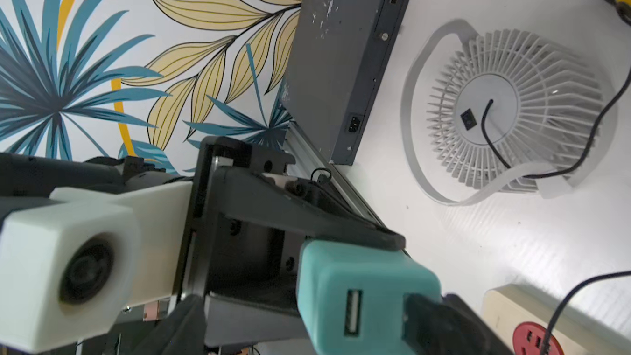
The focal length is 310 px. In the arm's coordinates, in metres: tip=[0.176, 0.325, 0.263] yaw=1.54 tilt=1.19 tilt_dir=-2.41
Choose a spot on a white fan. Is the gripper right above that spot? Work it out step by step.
White fan: at (509, 108)
Going straight down, the gripper lands at: (321, 310)
Gap right in the picture: about -0.034 m, after correcting for the viewing angle (in raw pixels, the point is right of the landing spot)
Gap up in the picture: about 0.106 m
Picture right, in the arm's axes = (cos(yaw), sin(yaw)) = (cos(1.54), sin(1.54)) = (0.031, 1.000)
Picture up, in the arm's axes = (-sin(yaw), cos(yaw)) = (-1.000, 0.031)
Move = gap right * picture right + gap up * picture up = -0.034 * (0.031, 1.000) + 0.106 * (-1.000, 0.031) = (-0.107, -0.031) m
Goal = tip + move = (0.176, 0.325) + (-0.107, -0.031) = (0.069, 0.294) m
Length of the move = sqrt((-0.107)^2 + (-0.031)^2) = 0.111 m
Lined up (within 0.02 m)? 0.111 >= 0.02, so no
